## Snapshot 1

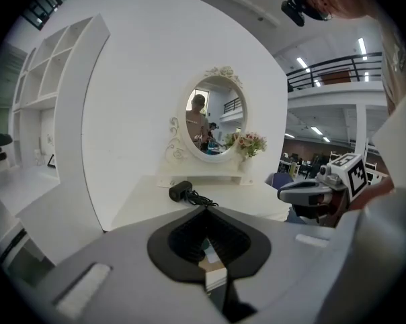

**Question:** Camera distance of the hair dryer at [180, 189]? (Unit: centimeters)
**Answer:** 44.1 centimeters

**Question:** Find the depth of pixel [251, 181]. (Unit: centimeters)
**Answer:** 71.0 centimeters

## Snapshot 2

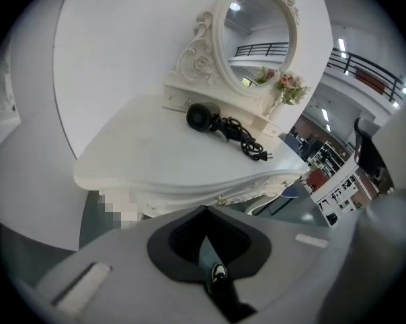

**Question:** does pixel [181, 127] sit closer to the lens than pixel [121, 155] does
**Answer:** No

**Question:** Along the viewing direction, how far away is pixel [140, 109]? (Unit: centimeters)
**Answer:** 26.8 centimeters

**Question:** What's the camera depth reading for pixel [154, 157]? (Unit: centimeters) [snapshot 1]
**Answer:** 61.8 centimeters

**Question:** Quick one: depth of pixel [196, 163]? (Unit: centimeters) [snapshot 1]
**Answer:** 68.4 centimeters

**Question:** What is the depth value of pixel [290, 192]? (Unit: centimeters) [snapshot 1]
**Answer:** 15.4 centimeters

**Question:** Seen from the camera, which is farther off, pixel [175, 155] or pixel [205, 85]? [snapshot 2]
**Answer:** Pixel [205, 85]

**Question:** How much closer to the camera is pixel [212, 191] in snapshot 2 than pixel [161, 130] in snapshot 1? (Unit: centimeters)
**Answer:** 42.0 centimeters

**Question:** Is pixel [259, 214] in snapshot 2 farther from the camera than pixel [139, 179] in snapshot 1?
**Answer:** Yes

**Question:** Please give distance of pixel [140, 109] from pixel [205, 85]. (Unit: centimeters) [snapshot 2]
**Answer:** 28.8 centimeters

